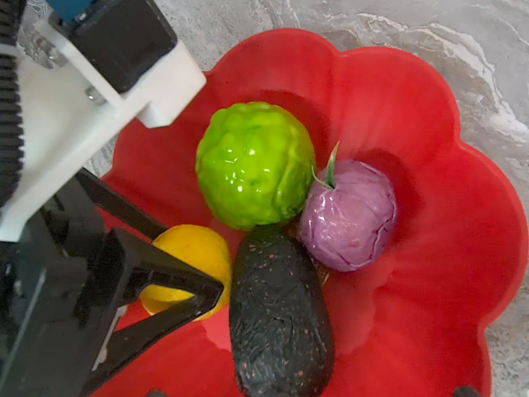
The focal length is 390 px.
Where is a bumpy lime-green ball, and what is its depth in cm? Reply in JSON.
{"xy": [255, 158], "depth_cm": 20.6}
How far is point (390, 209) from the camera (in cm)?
20.2
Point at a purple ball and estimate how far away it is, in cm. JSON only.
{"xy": [349, 217], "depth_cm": 20.0}
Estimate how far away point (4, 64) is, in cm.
10.9
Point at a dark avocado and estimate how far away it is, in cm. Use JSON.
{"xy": [282, 344], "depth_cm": 18.4}
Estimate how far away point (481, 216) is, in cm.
19.7
